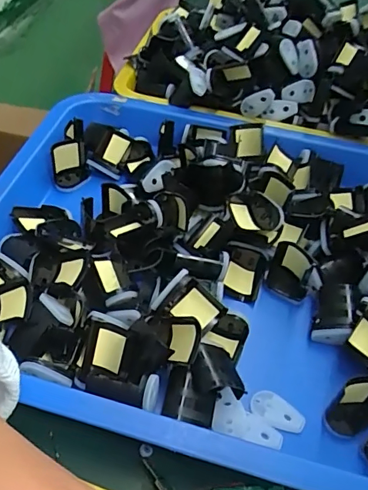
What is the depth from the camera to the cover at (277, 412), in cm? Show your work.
Edges: (253, 394), (302, 431)
True size across the line of sight ≈ 4.0 cm
Size in pixels = √((302 − 253)² + (431 − 394)²) = 61 px
Focal length ≈ 460 px
Depth = focal length × true size ÷ size in pixels = 460 × 4.0 ÷ 61 = 30.2 cm
